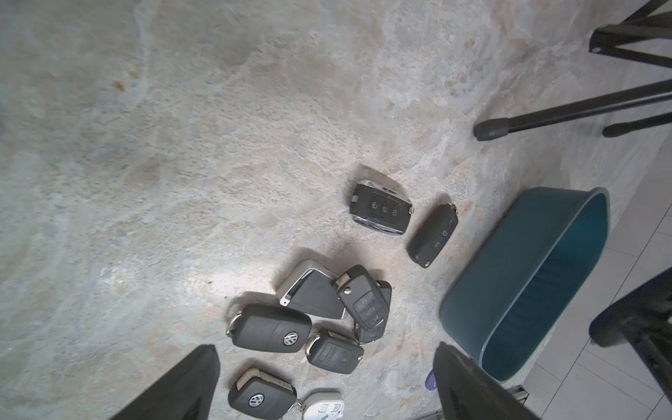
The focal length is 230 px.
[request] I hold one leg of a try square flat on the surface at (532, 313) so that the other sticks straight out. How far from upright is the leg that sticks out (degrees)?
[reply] 63
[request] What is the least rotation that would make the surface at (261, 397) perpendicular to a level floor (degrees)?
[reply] 87
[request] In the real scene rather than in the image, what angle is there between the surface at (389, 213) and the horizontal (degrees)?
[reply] 8
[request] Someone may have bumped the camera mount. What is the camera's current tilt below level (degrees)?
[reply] 57
